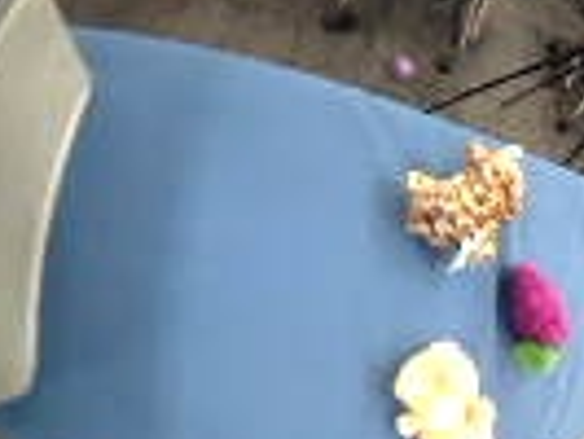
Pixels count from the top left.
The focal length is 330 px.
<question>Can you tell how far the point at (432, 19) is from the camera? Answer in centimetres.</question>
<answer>139.0 cm</answer>
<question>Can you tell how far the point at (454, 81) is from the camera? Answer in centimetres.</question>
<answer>131.1 cm</answer>
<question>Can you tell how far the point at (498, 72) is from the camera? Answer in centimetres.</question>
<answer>136.7 cm</answer>
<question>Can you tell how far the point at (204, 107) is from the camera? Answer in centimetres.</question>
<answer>36.9 cm</answer>
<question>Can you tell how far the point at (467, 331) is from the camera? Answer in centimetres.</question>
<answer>33.8 cm</answer>
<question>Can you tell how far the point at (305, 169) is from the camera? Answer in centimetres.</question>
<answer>36.2 cm</answer>
